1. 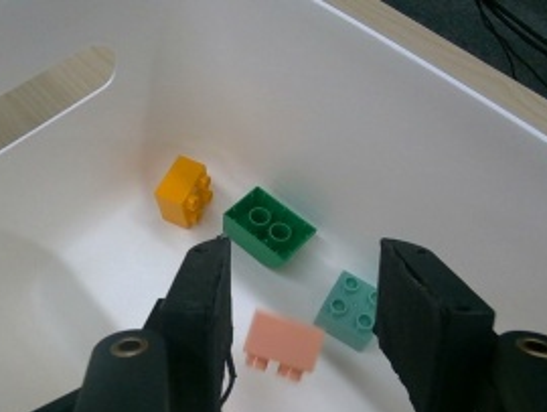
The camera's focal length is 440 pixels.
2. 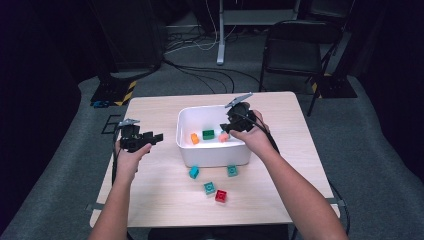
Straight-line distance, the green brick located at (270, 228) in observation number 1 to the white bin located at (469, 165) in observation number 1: 0.119 meters.
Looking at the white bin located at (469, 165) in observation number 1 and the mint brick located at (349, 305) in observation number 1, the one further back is the mint brick.
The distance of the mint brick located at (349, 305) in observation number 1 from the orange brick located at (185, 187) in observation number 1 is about 0.117 meters.
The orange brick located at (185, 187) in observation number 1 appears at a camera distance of 0.262 meters.
